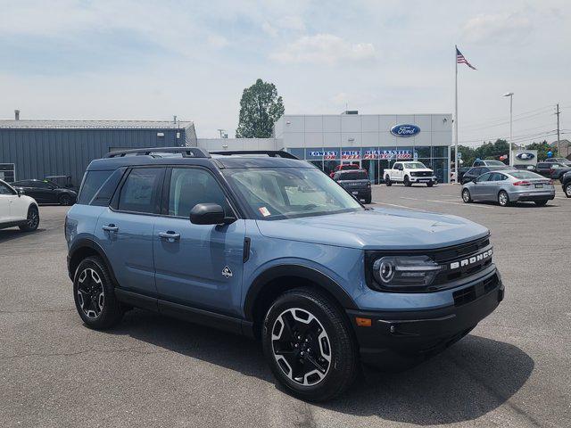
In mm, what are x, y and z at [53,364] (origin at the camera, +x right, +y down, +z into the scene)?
(-2037, 1318, 4559)

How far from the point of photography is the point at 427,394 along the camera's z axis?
3.82 metres

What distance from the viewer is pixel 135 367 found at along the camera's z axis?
4461 mm

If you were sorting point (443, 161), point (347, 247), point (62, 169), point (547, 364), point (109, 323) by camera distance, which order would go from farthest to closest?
point (443, 161), point (62, 169), point (109, 323), point (547, 364), point (347, 247)

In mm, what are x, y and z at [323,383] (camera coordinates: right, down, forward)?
(263, 1178, 3605)

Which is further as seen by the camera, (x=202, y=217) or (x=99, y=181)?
(x=99, y=181)

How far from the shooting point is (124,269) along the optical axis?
5.15 meters

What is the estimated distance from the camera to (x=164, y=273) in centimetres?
472

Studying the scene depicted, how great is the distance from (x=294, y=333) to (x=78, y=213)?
3.24 m

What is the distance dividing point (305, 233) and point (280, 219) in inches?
16.6

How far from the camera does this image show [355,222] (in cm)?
409

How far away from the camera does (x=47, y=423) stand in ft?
11.4

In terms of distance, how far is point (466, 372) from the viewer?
13.8ft

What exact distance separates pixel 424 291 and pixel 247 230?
4.74 feet

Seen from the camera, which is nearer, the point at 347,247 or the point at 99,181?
the point at 347,247

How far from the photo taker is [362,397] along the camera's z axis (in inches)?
149

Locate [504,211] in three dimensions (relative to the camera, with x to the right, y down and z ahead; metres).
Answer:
(7.67, -0.08, 18.20)

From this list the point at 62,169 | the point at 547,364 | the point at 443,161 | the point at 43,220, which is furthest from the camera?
the point at 443,161

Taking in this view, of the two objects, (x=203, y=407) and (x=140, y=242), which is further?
(x=140, y=242)

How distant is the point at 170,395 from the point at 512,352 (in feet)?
9.79

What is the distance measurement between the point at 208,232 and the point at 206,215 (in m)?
0.33

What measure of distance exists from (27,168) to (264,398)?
3600 cm

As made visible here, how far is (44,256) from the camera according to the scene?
10.8 m
